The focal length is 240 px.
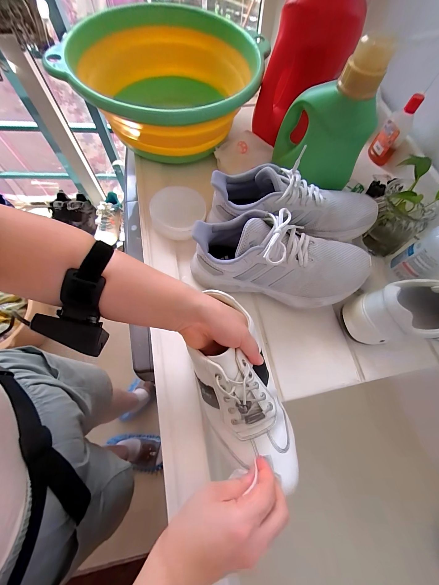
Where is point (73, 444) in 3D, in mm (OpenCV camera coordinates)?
(-213, 222, 355)

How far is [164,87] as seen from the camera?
0.624 m

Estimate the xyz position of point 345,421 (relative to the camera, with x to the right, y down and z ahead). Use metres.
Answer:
(0.293, 0.299, 0.566)

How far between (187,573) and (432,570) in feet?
1.782

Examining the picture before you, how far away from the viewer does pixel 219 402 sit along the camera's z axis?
290mm

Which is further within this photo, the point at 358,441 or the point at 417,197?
the point at 358,441

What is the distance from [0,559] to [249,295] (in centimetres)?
41.0

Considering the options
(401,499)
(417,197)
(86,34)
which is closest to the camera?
(417,197)

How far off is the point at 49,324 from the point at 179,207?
31.2 cm

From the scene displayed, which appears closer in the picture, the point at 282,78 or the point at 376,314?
the point at 376,314

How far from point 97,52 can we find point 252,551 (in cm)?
109.2

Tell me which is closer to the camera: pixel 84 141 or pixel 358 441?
pixel 358 441

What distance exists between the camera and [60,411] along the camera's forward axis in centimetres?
35.8

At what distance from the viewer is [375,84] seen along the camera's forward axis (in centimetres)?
32.7

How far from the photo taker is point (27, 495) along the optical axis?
0.896 ft

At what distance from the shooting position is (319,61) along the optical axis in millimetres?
422

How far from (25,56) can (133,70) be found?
368 millimetres

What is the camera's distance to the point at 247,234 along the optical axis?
0.332 meters

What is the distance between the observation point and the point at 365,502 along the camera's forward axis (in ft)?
1.664

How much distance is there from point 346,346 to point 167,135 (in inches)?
18.75

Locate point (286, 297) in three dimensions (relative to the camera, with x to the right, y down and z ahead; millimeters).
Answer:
(108, 8, 388)

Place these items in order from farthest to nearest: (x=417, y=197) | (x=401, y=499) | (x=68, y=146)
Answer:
(x=68, y=146)
(x=401, y=499)
(x=417, y=197)

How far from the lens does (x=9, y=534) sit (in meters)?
0.248
